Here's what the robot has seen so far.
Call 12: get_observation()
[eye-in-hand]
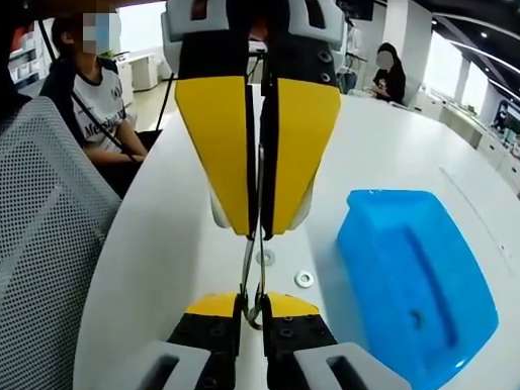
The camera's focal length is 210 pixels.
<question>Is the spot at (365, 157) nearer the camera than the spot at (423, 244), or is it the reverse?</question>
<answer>The spot at (423, 244)</answer>
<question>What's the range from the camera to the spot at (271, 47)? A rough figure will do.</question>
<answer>59 mm</answer>
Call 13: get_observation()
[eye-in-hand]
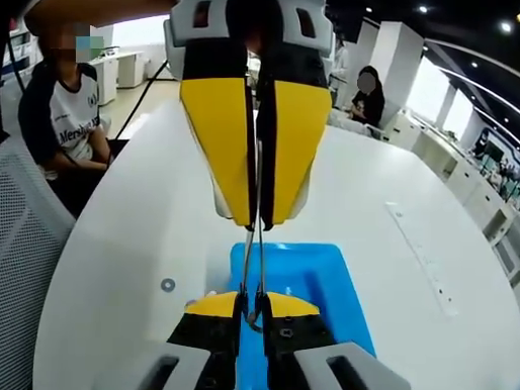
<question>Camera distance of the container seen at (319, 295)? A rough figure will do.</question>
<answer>225 mm</answer>
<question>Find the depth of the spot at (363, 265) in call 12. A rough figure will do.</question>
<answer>142 mm</answer>
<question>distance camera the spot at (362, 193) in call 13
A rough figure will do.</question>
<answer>436 mm</answer>
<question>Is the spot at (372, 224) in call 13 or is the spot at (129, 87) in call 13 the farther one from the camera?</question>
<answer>The spot at (129, 87) in call 13</answer>
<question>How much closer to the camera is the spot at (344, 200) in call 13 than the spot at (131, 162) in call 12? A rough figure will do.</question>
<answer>226 mm</answer>
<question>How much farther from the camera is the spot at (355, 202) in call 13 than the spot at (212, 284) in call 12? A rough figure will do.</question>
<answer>249 mm</answer>
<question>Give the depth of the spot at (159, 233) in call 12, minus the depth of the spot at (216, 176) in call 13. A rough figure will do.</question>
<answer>122 mm</answer>
